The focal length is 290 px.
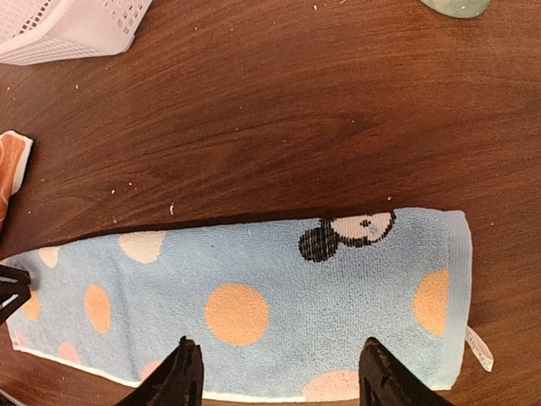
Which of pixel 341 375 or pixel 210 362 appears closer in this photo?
pixel 341 375

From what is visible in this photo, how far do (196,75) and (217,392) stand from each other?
245mm

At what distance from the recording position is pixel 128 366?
19.7 cm

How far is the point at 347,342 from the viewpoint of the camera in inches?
6.25

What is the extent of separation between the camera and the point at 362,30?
0.18 m

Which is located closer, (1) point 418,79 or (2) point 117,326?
(1) point 418,79

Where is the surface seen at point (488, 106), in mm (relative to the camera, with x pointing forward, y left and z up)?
(156, -151, 67)

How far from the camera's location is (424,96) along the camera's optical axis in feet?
0.55

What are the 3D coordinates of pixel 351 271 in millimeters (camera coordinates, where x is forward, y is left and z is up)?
(162, -45, -41)

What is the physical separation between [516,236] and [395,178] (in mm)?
98

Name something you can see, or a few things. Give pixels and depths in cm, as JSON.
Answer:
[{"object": "small white tag", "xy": [479, 348], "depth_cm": 14.2}]

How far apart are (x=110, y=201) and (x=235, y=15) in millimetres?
194

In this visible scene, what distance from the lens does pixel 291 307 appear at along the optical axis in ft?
0.56

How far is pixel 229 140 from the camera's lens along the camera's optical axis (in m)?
0.20

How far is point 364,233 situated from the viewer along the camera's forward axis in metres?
0.16

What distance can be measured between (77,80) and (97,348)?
28.6 centimetres

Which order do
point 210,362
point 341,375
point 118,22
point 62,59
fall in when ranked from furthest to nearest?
point 62,59
point 118,22
point 210,362
point 341,375

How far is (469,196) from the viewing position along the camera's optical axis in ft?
0.51
